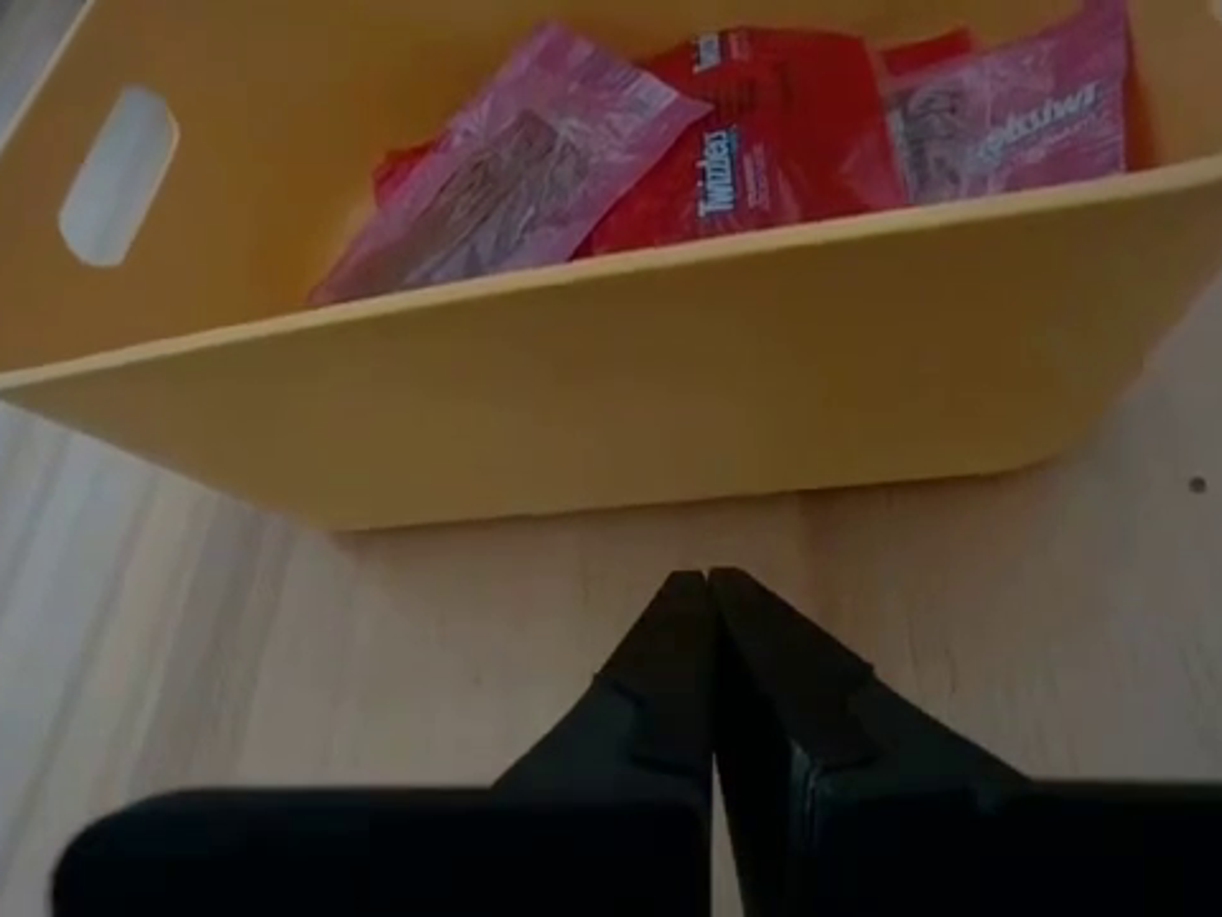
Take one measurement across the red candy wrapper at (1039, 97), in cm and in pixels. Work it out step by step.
Actual size ~ 4.0 cm
Edges: (891, 124), (1124, 83)
Size in the image = sqrt((1124 - 891)**2 + (124 - 83)**2) = 237 px
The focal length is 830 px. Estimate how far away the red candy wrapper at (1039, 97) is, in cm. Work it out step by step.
Depth = focal length * actual size / size in the image = 830 * 4.0 / 237 = 14.0 cm
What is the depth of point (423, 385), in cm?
11.2
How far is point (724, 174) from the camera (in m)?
0.16
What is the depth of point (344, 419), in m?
0.12
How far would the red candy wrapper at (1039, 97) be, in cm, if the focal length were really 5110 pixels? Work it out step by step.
Depth = focal length * actual size / size in the image = 5110 * 4.0 / 237 = 86.2 cm
